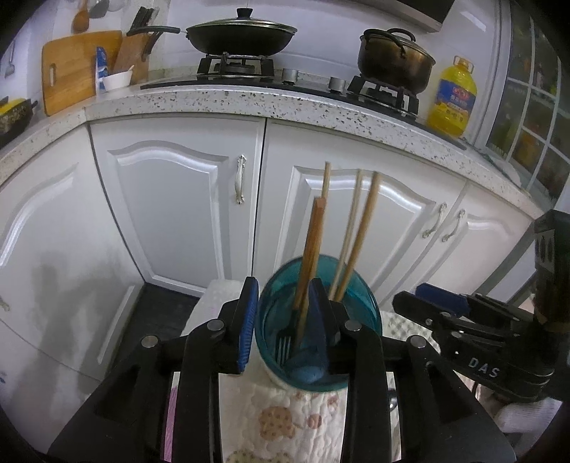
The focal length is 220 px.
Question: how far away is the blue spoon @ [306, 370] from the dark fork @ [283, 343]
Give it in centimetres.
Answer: 4.0 cm

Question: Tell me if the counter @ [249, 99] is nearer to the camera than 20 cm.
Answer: no

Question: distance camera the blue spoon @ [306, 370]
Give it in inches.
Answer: 6.4 in

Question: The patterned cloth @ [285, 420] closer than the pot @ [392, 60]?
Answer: yes

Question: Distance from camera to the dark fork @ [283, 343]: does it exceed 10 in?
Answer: no

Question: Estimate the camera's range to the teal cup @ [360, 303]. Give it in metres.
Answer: 0.205 m

